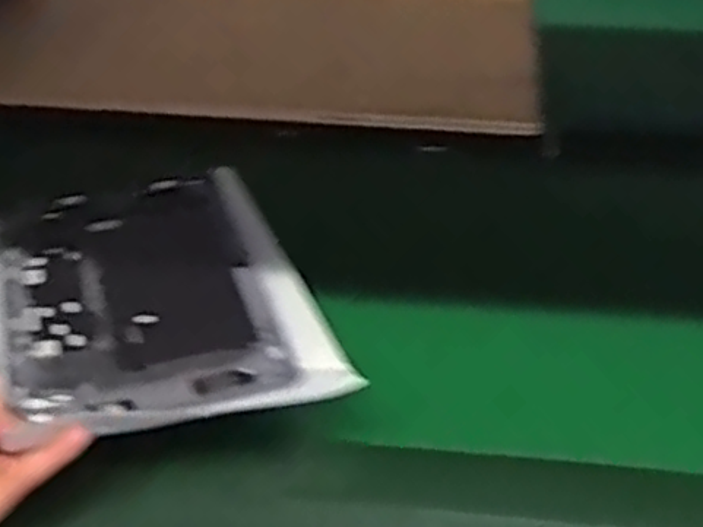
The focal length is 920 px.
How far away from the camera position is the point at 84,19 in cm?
82.8

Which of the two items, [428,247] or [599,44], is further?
[599,44]

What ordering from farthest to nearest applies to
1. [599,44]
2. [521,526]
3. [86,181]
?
[599,44], [86,181], [521,526]

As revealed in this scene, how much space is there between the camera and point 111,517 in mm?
539

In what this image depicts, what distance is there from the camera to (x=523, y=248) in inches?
29.96

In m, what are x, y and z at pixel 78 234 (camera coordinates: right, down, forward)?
(-0.196, -0.021, 0.656)

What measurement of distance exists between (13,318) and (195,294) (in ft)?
0.378

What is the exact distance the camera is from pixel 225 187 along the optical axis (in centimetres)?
71.8

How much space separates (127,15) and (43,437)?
47.1cm

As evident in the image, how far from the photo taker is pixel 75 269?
2.045 feet

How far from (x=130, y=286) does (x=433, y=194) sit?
0.277 m

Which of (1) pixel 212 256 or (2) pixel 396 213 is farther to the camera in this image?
(2) pixel 396 213

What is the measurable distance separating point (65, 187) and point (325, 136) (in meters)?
0.212

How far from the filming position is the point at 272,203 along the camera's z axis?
760 millimetres

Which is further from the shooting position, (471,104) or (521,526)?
(471,104)

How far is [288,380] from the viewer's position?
546 mm

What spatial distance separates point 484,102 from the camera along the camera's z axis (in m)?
0.813

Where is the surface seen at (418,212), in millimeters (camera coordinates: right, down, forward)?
(56, -42, 769)

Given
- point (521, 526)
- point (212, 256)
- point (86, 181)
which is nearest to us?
point (521, 526)

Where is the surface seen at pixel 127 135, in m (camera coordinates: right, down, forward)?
(-0.186, -0.107, 0.763)

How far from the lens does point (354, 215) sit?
2.528 feet

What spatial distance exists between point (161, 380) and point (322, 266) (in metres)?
0.253

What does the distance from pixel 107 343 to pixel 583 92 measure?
47.1 cm
